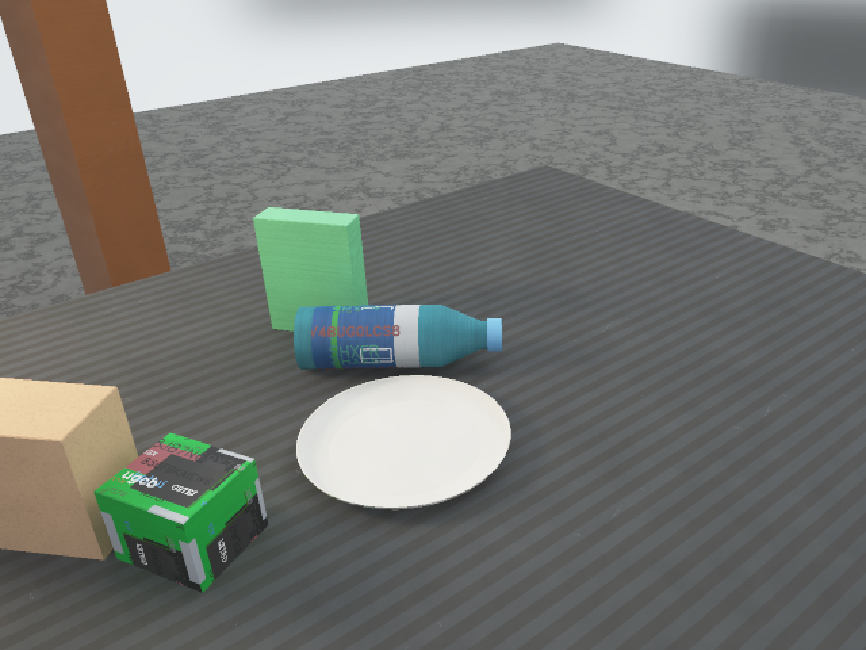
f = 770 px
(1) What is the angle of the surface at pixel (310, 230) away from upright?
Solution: 1 deg.
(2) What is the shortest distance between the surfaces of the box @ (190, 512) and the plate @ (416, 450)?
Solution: 3.9 centimetres.
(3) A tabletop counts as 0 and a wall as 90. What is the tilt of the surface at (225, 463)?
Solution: 0 deg.
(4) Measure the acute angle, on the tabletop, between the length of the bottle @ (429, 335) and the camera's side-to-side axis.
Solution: 3 deg.
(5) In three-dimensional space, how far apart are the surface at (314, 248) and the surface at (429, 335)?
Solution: 14.2 centimetres.
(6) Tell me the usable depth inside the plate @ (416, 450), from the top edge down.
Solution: 1.0 centimetres.
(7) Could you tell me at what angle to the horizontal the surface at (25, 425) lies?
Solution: 0 deg.
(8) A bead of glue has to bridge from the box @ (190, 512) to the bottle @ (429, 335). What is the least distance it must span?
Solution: 15.7 centimetres.
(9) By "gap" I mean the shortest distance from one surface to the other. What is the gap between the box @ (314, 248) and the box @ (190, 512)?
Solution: 23.7 centimetres.
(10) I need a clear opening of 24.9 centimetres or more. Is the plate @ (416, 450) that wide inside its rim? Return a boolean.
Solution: False
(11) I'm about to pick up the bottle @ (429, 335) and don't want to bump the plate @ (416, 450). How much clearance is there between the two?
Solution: 1.5 centimetres.
